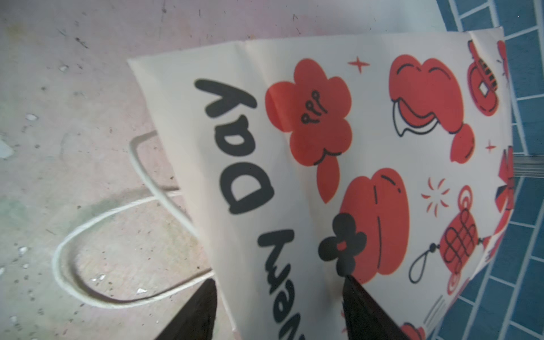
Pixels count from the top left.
**Along the approach direction, how far must the gripper still advance to reach the paper bag at pixel (339, 144)?
(A) 6.7 cm
(B) 3.2 cm**
(B)

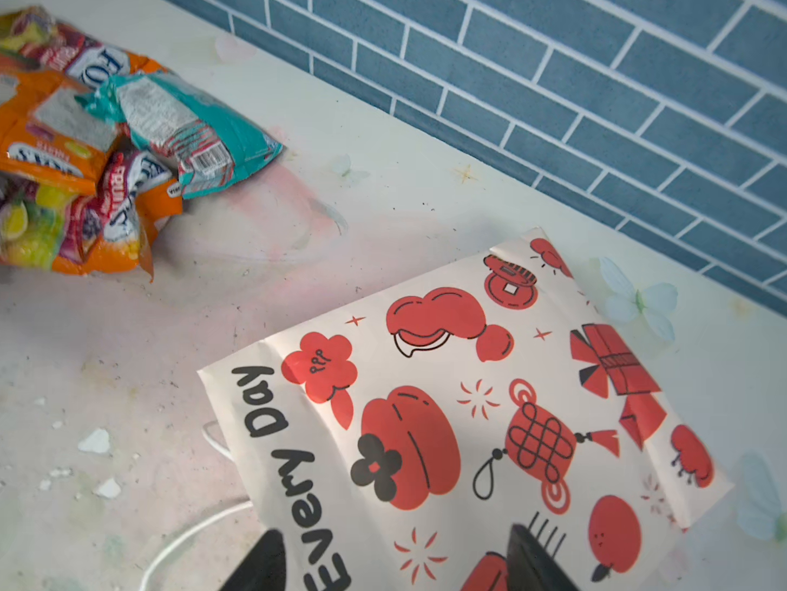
**Along the approach direction, how far must the gripper still advance to reach the paper bag at pixel (454, 410)?
(A) 10.5 cm
(B) 15.1 cm
(C) 7.3 cm**
(A)

